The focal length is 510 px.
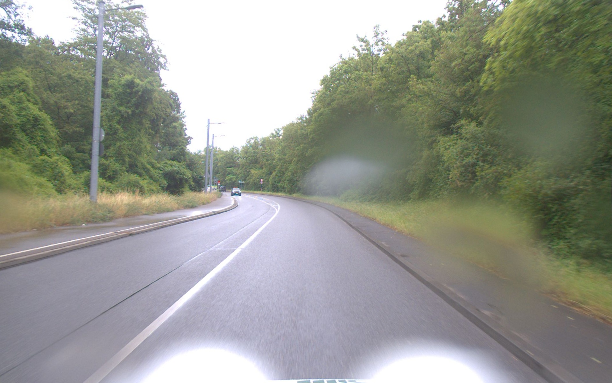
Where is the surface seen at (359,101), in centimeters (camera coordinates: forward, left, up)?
(4867, -456, 782)

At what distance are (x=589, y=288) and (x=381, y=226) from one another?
13.7m

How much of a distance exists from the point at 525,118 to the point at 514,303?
12.3 metres

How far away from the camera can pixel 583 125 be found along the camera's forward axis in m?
13.8

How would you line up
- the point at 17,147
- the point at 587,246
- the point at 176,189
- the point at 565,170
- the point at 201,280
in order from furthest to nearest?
the point at 176,189 > the point at 17,147 > the point at 565,170 > the point at 587,246 > the point at 201,280

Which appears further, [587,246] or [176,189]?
[176,189]

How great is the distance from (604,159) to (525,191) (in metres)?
1.84

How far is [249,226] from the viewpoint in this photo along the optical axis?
21812 millimetres

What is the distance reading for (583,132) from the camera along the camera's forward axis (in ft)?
41.6

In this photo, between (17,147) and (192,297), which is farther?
(17,147)

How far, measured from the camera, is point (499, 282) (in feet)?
26.6

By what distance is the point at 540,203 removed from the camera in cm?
1206

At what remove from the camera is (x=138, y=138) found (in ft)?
131

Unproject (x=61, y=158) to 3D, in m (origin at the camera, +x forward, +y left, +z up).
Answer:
(35.55, 17.27, 1.99)

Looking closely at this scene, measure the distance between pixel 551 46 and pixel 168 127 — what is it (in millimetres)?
66241

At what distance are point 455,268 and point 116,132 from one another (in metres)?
34.3

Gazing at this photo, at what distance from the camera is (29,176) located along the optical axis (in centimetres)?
2516

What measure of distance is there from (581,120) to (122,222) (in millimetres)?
17005

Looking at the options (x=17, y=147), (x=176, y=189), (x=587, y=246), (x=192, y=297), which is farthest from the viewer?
(x=176, y=189)

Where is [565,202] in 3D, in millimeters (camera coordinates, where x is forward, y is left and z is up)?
(11870, -5877, -304)

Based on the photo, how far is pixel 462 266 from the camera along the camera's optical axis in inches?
382

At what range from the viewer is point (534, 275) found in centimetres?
787

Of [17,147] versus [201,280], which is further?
[17,147]
